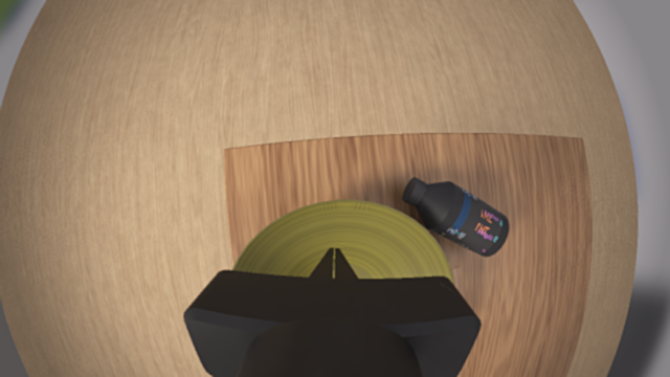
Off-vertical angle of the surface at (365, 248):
51 deg
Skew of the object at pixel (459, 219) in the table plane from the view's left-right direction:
26 deg
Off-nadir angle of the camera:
7 deg
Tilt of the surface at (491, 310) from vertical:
90 deg
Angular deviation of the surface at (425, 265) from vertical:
47 deg
